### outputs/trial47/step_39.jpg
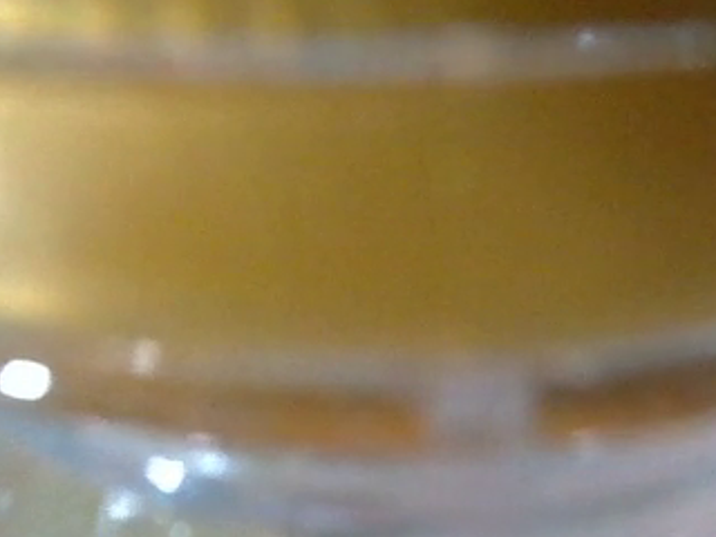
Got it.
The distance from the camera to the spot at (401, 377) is 150 millimetres.
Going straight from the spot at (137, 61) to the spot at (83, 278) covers 39 millimetres.
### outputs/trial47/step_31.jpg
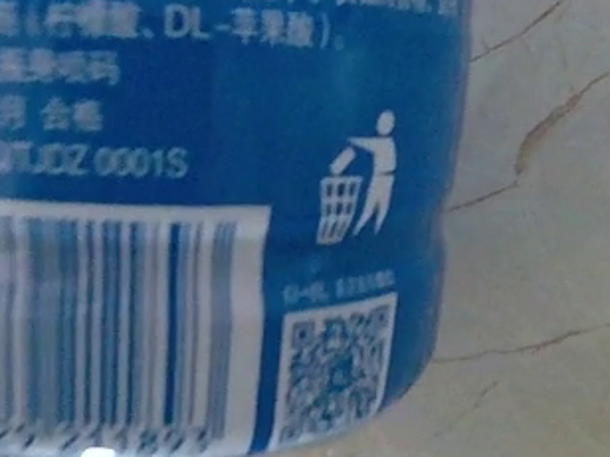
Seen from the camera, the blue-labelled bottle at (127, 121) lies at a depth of 51 millimetres.
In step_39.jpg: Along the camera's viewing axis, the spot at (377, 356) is 150 millimetres out.
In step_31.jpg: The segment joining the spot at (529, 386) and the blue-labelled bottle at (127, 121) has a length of 75 millimetres.
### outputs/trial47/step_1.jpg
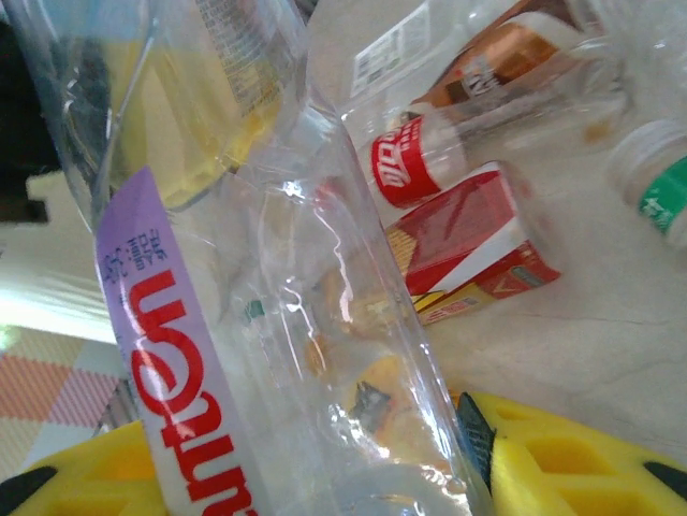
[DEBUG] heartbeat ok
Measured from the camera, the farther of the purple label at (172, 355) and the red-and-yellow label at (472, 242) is the red-and-yellow label.
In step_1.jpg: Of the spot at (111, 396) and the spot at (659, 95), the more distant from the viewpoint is the spot at (111, 396).
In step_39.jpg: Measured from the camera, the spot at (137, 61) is 149 millimetres away.
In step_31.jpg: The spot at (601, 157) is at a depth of 100 millimetres.
